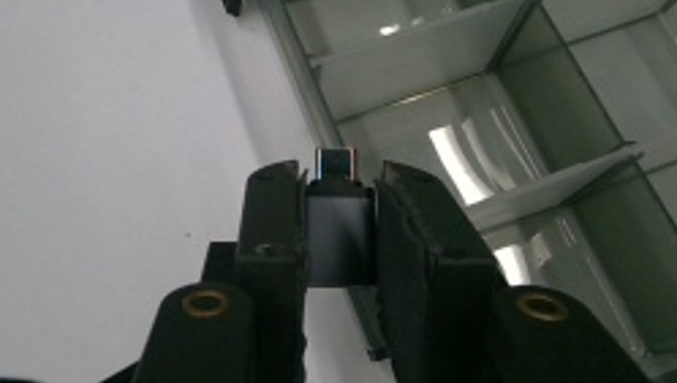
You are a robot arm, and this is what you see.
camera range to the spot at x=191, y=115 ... 7.4 in
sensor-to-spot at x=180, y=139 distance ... 7.3 in
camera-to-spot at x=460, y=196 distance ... 7.2 in
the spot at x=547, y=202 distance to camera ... 6.8 in
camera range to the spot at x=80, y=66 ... 7.5 in
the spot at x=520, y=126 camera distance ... 7.5 in
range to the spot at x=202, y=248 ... 6.9 in
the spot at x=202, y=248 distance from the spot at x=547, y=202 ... 3.9 in
